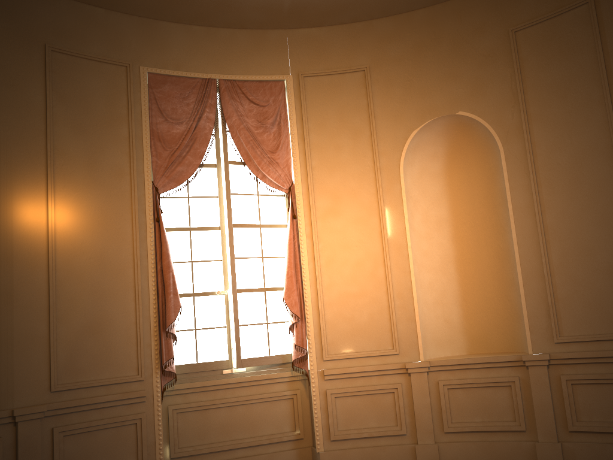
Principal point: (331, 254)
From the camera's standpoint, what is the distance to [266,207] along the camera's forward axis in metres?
5.22

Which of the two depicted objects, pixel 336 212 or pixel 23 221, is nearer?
pixel 23 221

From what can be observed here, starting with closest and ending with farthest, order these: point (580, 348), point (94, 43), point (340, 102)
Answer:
point (580, 348)
point (94, 43)
point (340, 102)

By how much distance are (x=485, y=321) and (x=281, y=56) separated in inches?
130

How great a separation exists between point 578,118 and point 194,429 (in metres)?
4.27

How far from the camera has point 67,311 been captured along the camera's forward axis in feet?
13.7

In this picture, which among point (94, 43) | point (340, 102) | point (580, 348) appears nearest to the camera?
point (580, 348)

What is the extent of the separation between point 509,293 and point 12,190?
168 inches

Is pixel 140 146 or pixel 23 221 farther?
pixel 140 146

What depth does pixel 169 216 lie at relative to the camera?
16.3ft

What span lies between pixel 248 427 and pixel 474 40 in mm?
4167

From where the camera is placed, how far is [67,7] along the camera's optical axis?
456cm

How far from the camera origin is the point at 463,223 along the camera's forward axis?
17.4 feet

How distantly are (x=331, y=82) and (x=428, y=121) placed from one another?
1.04 m

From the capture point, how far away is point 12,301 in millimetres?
3920

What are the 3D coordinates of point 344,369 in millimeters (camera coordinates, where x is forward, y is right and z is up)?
(4835, 123, -1050)

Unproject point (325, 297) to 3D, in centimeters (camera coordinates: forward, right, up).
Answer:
(497, -5, -40)

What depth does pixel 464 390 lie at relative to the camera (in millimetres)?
4699

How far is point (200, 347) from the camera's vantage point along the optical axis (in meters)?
4.87

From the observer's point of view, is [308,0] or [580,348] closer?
[580,348]

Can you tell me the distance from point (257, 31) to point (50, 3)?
6.00ft

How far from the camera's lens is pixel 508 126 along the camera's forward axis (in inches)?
187

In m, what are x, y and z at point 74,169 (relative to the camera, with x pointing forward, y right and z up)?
(4.38, -2.12, 0.70)
